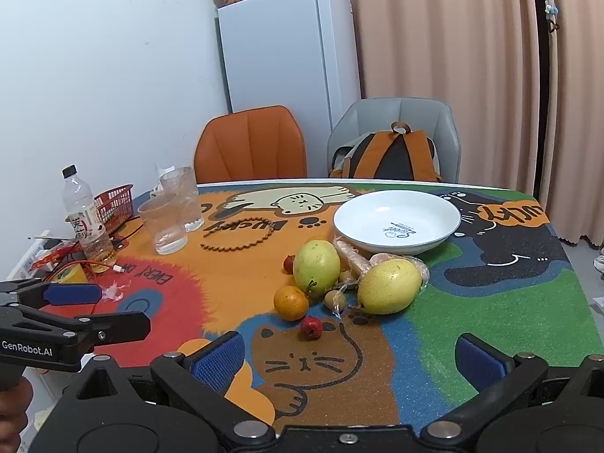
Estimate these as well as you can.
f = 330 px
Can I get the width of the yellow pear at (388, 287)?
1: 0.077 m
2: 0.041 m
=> 1
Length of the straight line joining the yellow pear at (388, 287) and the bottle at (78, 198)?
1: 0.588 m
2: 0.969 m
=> 1
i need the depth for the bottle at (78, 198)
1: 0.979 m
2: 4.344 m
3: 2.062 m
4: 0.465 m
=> 4
